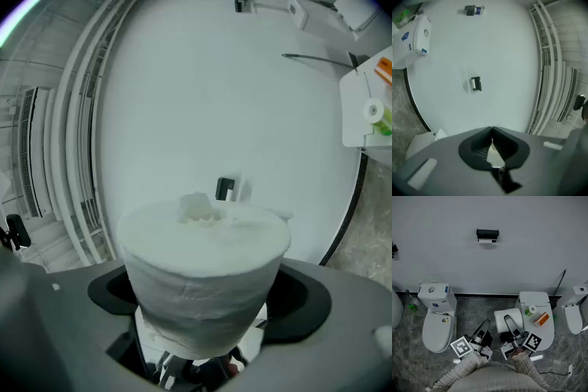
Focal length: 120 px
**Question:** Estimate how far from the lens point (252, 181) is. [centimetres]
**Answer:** 42.3cm

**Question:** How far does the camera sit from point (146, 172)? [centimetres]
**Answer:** 68.2cm

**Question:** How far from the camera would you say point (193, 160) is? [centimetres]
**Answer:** 52.0cm

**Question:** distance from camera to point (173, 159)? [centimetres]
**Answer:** 57.1cm

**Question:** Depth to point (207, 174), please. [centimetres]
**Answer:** 50.3cm

